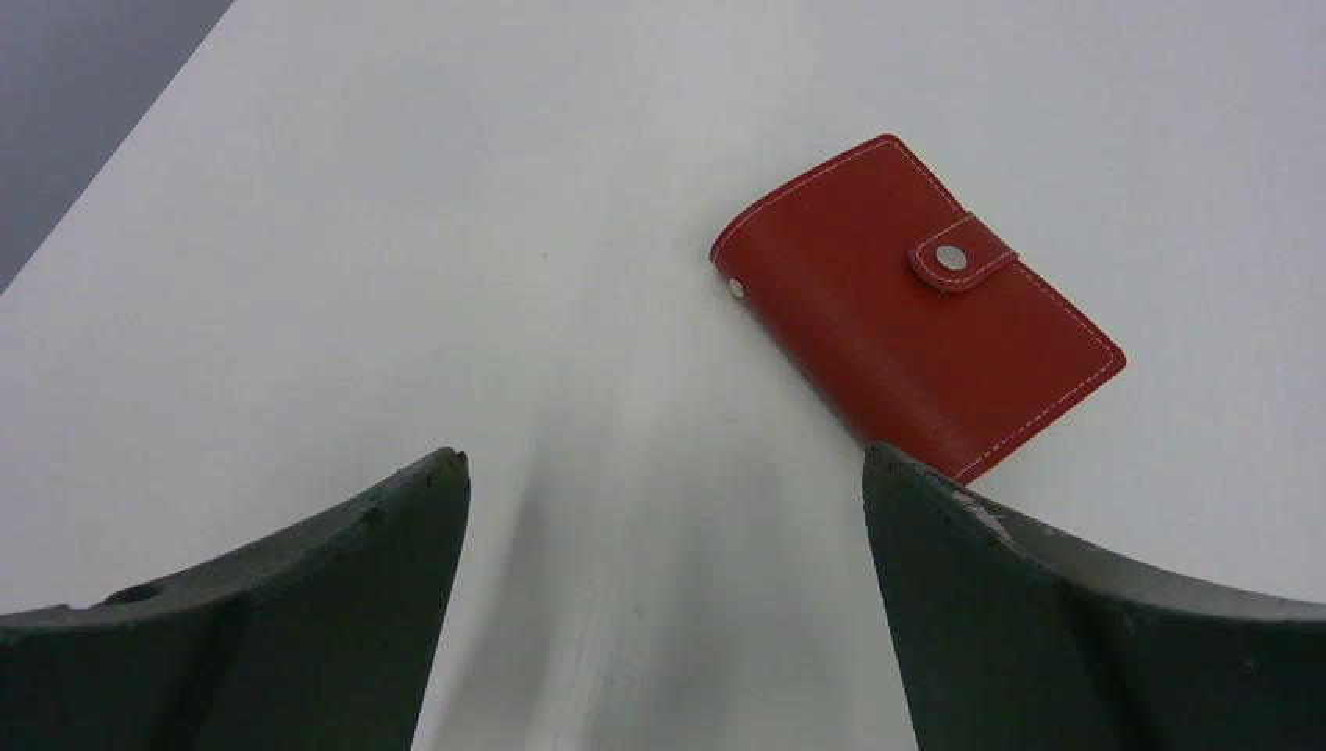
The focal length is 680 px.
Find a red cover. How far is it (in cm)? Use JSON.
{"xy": [951, 352], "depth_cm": 18.9}
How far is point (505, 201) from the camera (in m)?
0.25
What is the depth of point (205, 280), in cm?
23.0
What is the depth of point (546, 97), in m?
0.27
